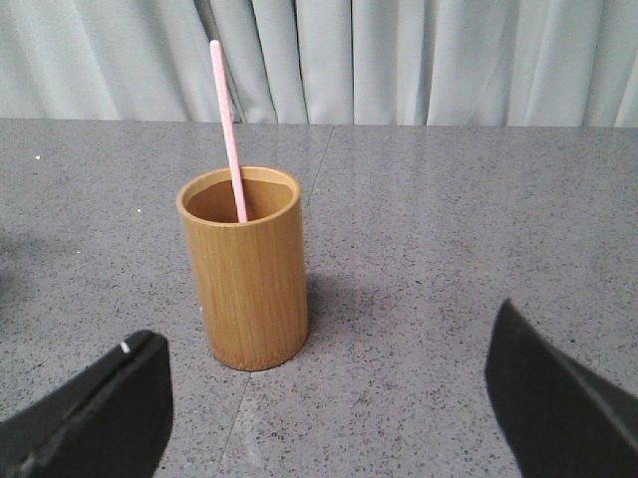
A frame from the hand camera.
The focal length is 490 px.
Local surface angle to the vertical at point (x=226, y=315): 0 deg
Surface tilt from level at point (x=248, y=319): 90 deg
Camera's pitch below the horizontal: 35 deg
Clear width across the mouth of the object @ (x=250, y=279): 75 mm
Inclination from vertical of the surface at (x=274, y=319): 0 deg
